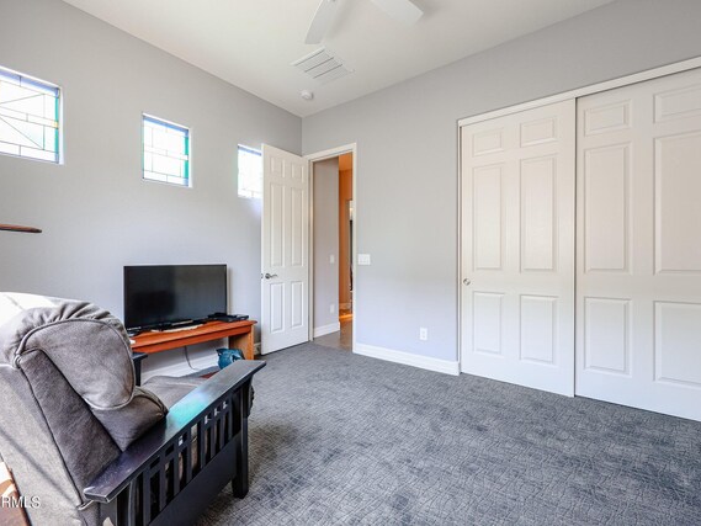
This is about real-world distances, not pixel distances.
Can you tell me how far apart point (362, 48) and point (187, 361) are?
3.33 metres

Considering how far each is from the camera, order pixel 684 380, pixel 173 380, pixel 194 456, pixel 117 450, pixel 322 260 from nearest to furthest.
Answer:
pixel 117 450, pixel 194 456, pixel 173 380, pixel 684 380, pixel 322 260

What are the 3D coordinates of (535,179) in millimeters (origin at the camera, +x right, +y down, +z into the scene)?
(1548, -704, 2729)

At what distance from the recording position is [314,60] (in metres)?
3.04

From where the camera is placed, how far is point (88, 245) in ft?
8.18

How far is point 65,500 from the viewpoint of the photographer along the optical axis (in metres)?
0.77

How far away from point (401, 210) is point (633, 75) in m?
2.02

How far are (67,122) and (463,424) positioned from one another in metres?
3.59

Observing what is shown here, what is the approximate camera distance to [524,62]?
2.76 meters

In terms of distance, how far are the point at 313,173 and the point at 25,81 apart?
2.83 metres

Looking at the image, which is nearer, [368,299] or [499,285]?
[499,285]

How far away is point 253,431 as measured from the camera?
2.04 meters

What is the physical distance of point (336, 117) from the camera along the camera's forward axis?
3962mm

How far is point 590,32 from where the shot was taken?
8.11ft

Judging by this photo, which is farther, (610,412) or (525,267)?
(525,267)

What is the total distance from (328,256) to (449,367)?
237 centimetres

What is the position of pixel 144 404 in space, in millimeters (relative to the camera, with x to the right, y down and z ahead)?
(-608, 418, 944)

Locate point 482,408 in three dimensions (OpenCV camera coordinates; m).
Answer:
(0.97, 1.07, 2.39)

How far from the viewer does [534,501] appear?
1.48 metres

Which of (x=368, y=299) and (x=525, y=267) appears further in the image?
(x=368, y=299)

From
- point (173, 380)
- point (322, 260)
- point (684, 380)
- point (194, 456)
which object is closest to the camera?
point (194, 456)

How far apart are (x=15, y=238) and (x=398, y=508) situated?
2893mm

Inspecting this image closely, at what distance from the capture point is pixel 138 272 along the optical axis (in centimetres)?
266
